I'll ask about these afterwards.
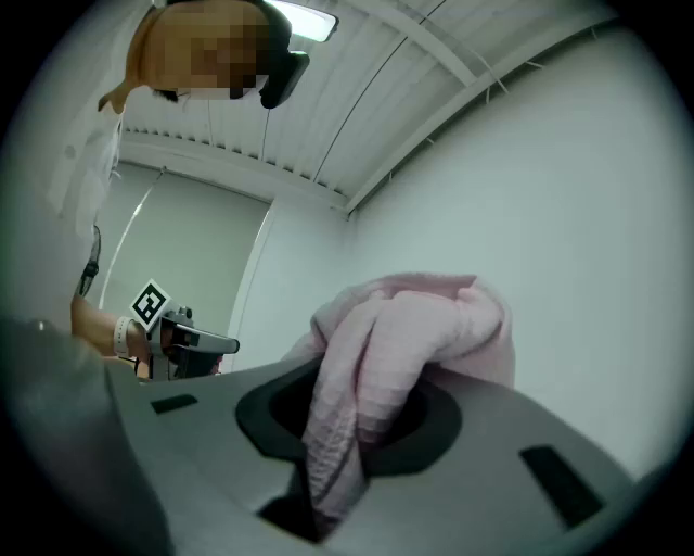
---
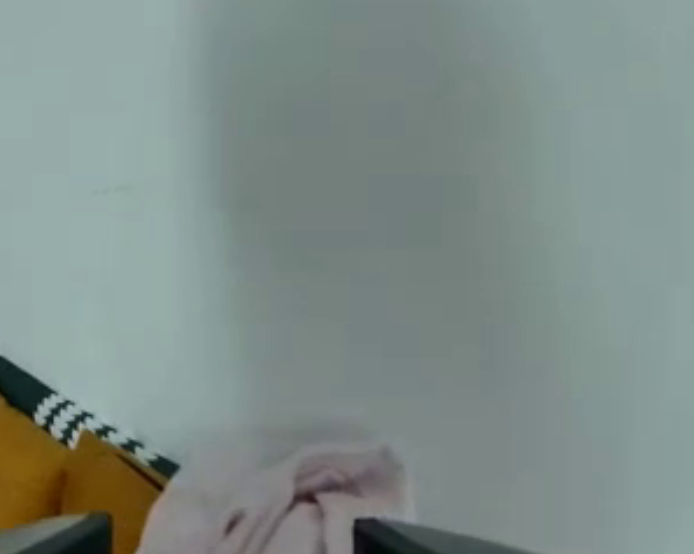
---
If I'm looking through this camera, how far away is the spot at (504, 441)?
~26cm
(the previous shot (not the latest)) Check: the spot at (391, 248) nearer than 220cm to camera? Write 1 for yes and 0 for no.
1
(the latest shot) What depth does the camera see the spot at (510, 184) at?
~25cm
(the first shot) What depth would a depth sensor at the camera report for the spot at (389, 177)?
~161cm
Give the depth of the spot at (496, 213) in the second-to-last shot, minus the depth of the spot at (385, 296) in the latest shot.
31cm
